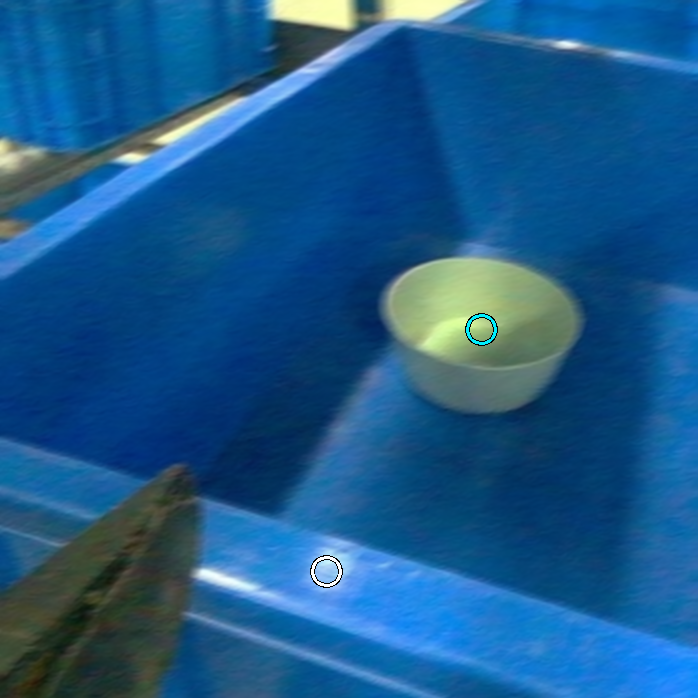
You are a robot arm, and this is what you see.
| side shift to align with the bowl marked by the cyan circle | left 3 mm |
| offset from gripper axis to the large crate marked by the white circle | left 40 mm, down 68 mm |
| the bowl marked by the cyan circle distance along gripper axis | 394 mm |
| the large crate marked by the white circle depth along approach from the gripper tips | 49 mm |
